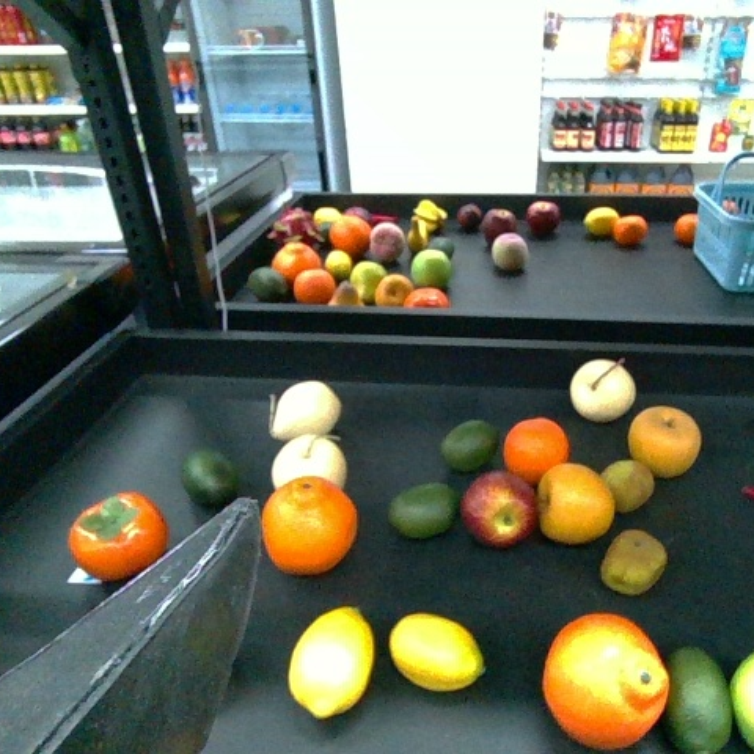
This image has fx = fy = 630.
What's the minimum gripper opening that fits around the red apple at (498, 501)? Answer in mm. ~78 millimeters
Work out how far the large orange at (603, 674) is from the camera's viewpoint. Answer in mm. ~461 millimeters
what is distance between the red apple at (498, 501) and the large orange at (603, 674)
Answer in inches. ~8 inches
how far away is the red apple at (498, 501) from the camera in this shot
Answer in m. ~0.64 meters
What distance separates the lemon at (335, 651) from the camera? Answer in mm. ~506 millimeters
